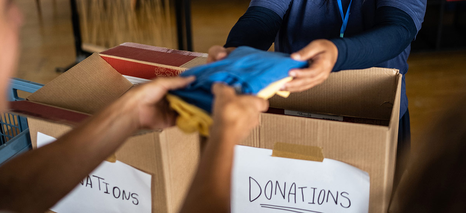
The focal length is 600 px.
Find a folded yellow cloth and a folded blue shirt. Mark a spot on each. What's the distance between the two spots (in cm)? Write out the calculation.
Folded yellow cloth: at (202, 117), depth ≈ 113.6 cm
Folded blue shirt: at (237, 75), depth ≈ 116.1 cm
Offset in the image plane ≈ 10.5 cm
Depth offset = 116.1 - 113.6 = 2.5 cm
Straight-line distance = √(offset in the image plane² + depth offset²) = √(10.5² + 2.5²) = 10.8 cm
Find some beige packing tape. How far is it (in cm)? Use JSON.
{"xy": [298, 151], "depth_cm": 124.7}
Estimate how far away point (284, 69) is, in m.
1.203
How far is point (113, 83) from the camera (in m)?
1.607
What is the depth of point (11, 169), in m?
1.097
